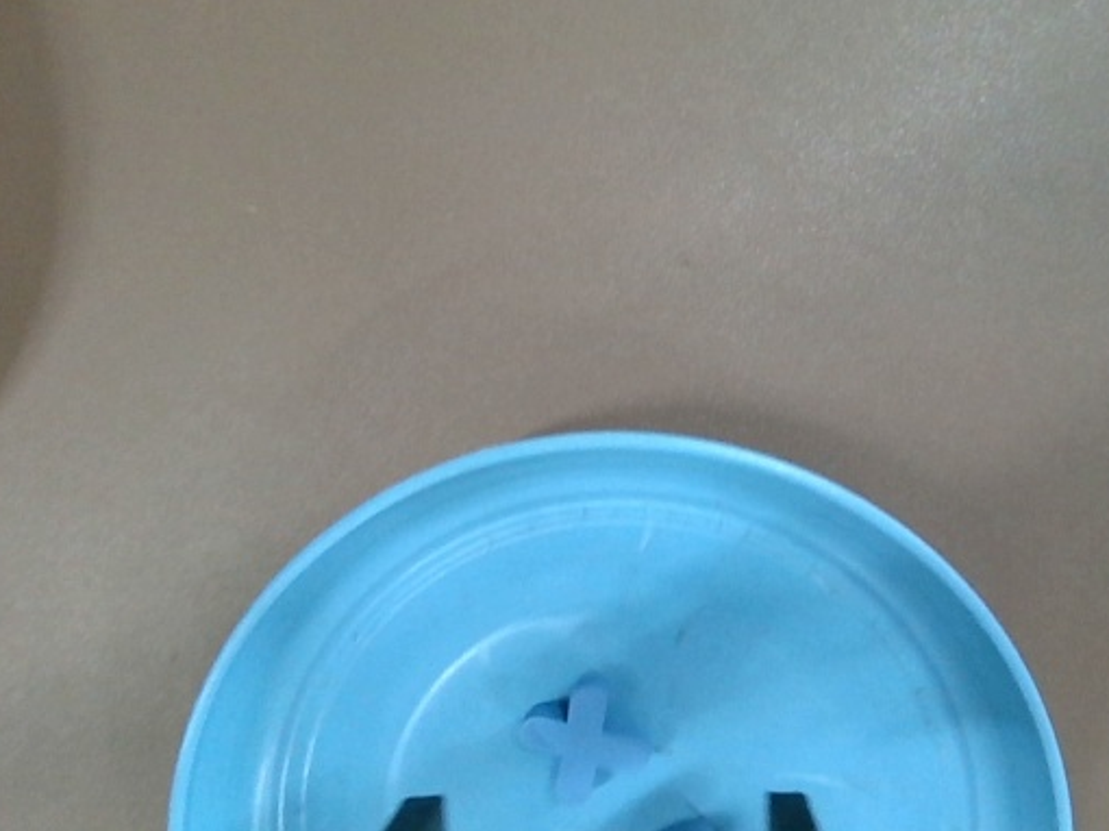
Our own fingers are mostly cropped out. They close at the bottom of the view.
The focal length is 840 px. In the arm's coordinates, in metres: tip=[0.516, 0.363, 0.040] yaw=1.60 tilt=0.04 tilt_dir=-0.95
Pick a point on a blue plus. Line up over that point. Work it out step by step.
Blue plus: pixel (575, 736)
Going straight down, the gripper lands at: (617, 757)
Offset right in the image: about -0.010 m
Offset up in the image: about 0.006 m
Image right, in the arm's axes = (cos(yaw), sin(yaw)) = (cos(1.60), sin(1.60)) = (-0.029, 1.000)
Image up, in the arm's axes = (-sin(yaw), cos(yaw)) = (-1.000, -0.029)
Move = offset right * image right + offset up * image up = -0.010 * (-0.029, 1.000) + 0.006 * (-1.000, -0.029) = (-0.006, -0.010) m
Target = tip + move = (0.516, 0.363) + (-0.006, -0.010) = (0.510, 0.353) m
Distance to move = sqrt((-0.006)^2 + (-0.010)^2) = 0.012 m
Lined up to begin with (within 0.02 m)? 0.012 < 0.02, so yes
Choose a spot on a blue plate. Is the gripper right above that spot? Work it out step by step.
Blue plate: pixel (768, 638)
Going straight down, the gripper lands at: (617, 757)
Offset right in the image: about 0.035 m
Offset up in the image: about 0.029 m
Image right, in the arm's axes = (cos(yaw), sin(yaw)) = (cos(1.60), sin(1.60)) = (-0.029, 1.000)
Image up, in the arm's axes = (-sin(yaw), cos(yaw)) = (-1.000, -0.029)
Move = offset right * image right + offset up * image up = 0.035 * (-0.029, 1.000) + 0.029 * (-1.000, -0.029) = (-0.030, 0.034) m
Target = tip + move = (0.516, 0.363) + (-0.030, 0.034) = (0.486, 0.397) m
Distance to move = sqrt((-0.030)^2 + 0.034^2) = 0.045 m
Lined up (within 0.02 m)? 0.045 >= 0.02, so no
